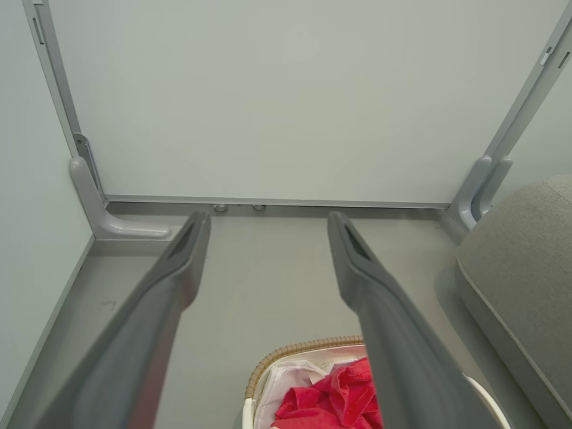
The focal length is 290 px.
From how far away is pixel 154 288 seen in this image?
0.232ft

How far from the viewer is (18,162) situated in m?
0.334

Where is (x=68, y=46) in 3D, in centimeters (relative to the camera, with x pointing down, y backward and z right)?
(-29.2, -44.8, -37.5)

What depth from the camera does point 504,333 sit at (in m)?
0.520

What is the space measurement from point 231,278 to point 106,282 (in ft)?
0.867

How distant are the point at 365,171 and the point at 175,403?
0.626 metres

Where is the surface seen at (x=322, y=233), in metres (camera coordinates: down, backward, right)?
(0.049, -0.793, 0.099)

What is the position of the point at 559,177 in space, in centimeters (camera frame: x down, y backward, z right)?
(-6.3, -51.1, 46.8)

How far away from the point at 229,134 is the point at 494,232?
21.28 inches

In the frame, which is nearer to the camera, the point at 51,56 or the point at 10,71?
the point at 10,71

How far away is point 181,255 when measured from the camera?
0.263ft

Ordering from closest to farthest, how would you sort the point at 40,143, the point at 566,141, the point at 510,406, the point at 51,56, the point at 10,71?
the point at 10,71 → the point at 40,143 → the point at 51,56 → the point at 510,406 → the point at 566,141

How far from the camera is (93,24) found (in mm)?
435

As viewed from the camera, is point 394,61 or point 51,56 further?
point 394,61

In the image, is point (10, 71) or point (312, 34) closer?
point (10, 71)

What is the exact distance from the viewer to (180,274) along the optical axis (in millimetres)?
76

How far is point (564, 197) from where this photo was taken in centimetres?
46.5

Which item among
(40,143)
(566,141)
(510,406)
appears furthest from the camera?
(566,141)

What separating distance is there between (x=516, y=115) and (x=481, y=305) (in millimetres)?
470

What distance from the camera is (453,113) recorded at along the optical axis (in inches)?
26.38

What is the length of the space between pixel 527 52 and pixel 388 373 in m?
0.815

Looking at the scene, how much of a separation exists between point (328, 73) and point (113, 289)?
2.018ft

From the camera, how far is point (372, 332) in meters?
0.073
